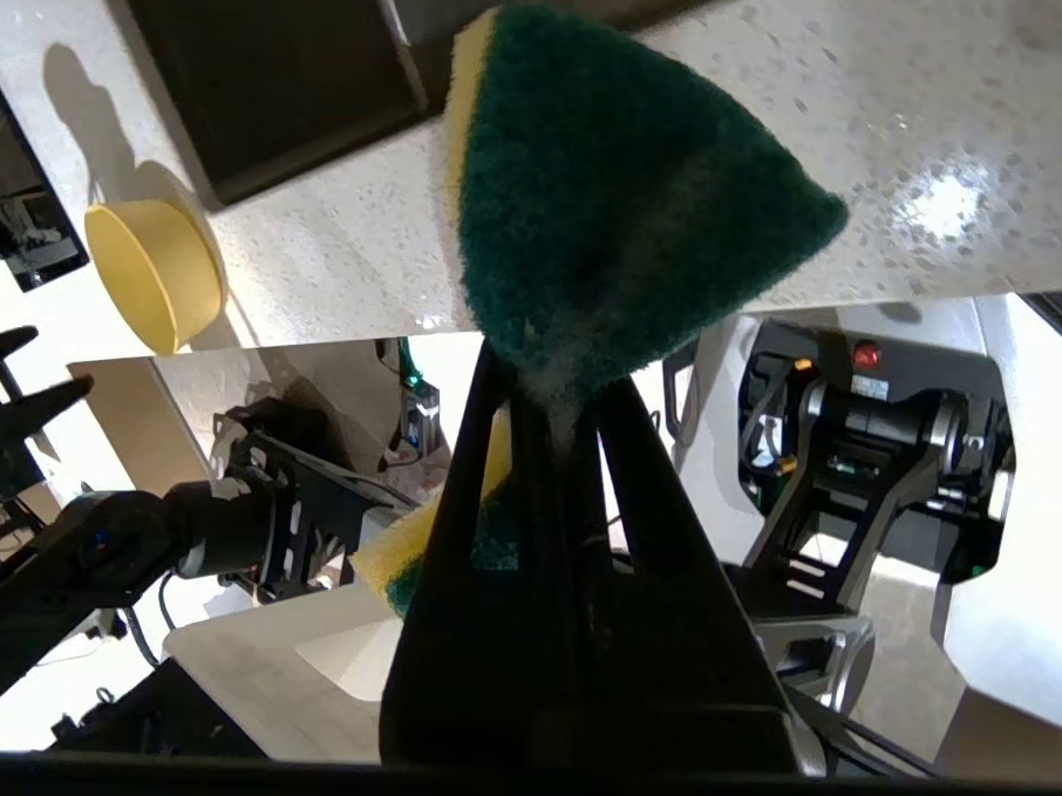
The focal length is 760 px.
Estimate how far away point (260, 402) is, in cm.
277.7
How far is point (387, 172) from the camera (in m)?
0.37
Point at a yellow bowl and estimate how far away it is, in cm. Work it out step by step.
Pixel: (151, 254)
Opposite edges: (128, 201), (188, 340)
Apparent size = sqrt((188 - 128)^2 + (340 - 201)^2) = 151 px
Real size: about 10.8 cm
Depth = focal length * real size / apparent size = 760 * 10.8 / 151 = 54.4 cm
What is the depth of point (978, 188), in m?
0.20
